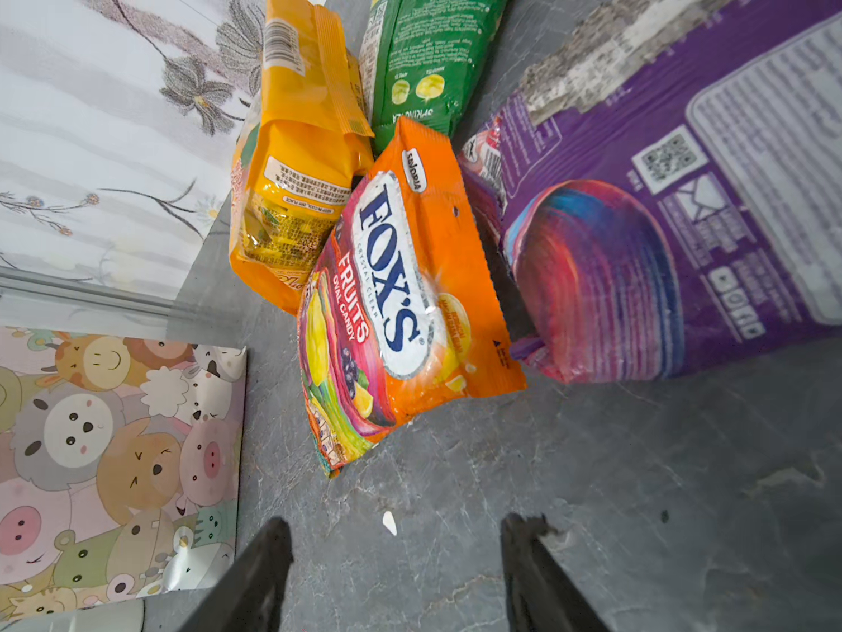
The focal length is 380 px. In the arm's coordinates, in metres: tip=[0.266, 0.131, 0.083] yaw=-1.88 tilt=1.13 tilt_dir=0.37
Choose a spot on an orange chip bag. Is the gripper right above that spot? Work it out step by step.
Orange chip bag: at (401, 320)
Spot straight below the gripper: (549, 512)
Offset right in the picture ≈ -0.028 m
Offset up in the picture ≈ 0.067 m
Picture right, in the arm's axes = (cos(yaw), sin(yaw)) = (cos(-1.88), sin(-1.88)) = (-0.304, -0.953)
Picture up, in the arm's axes = (-sin(yaw), cos(yaw)) = (0.953, -0.304)
Move = offset right * picture right + offset up * picture up = -0.028 * (-0.304, -0.953) + 0.067 * (0.953, -0.304) = (0.072, 0.006) m
Goal = tip + move = (0.266, 0.131) + (0.072, 0.006) = (0.338, 0.137) m
Distance to move = sqrt(0.072^2 + 0.006^2) = 0.072 m
Lined up (within 0.02 m)? 0.072 >= 0.02, so no
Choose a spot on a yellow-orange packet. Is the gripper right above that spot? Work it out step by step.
Yellow-orange packet: at (304, 141)
Spot straight below the gripper: (549, 512)
Offset right in the picture ≈ -0.066 m
Offset up in the picture ≈ 0.160 m
Picture right, in the arm's axes = (cos(yaw), sin(yaw)) = (cos(-1.88), sin(-1.88)) = (-0.304, -0.953)
Picture up, in the arm's axes = (-sin(yaw), cos(yaw)) = (0.953, -0.304)
Move = offset right * picture right + offset up * picture up = -0.066 * (-0.304, -0.953) + 0.160 * (0.953, -0.304) = (0.173, 0.014) m
Goal = tip + move = (0.266, 0.131) + (0.173, 0.014) = (0.439, 0.145) m
Distance to move = sqrt(0.173^2 + 0.014^2) = 0.174 m
Lined up (within 0.02 m)? 0.174 >= 0.02, so no
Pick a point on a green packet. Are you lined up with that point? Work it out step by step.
Green packet: at (427, 40)
Spot straight below the gripper: (549, 512)
Offset right in the picture ≈ -0.014 m
Offset up in the picture ≈ 0.202 m
Picture right, in the arm's axes = (cos(yaw), sin(yaw)) = (cos(-1.88), sin(-1.88)) = (-0.304, -0.953)
Picture up, in the arm's axes = (-sin(yaw), cos(yaw)) = (0.953, -0.304)
Move = offset right * picture right + offset up * picture up = -0.014 * (-0.304, -0.953) + 0.202 * (0.953, -0.304) = (0.197, -0.048) m
Goal = tip + move = (0.266, 0.131) + (0.197, -0.048) = (0.463, 0.083) m
Distance to move = sqrt(0.197^2 + (-0.048)^2) = 0.203 m
Lined up (within 0.02 m)? 0.203 >= 0.02, so no
